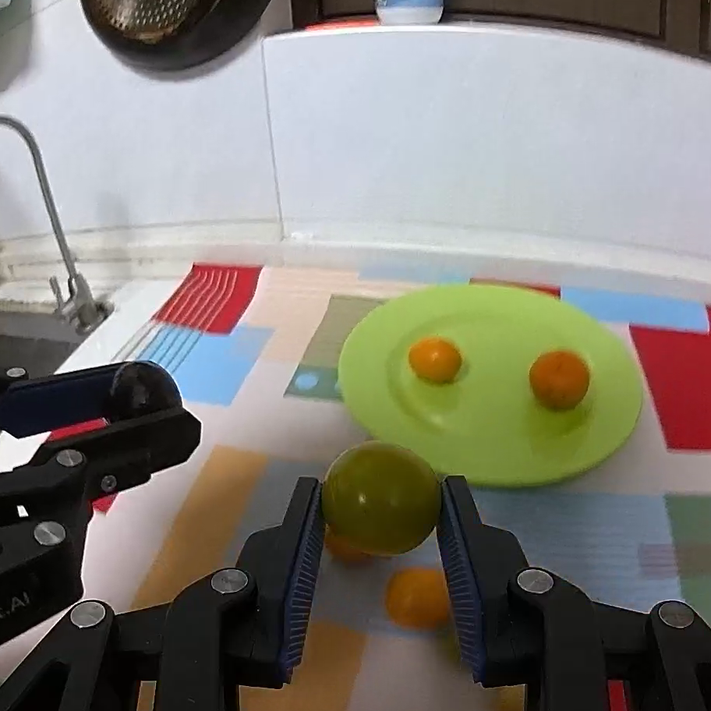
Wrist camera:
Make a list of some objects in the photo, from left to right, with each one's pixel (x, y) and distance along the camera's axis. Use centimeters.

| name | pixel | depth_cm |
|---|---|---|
| orange fruit | [417, 598] | 19.7 |
| orange fruit | [436, 360] | 32.8 |
| green plate | [487, 426] | 30.8 |
| orange fruit | [559, 380] | 29.9 |

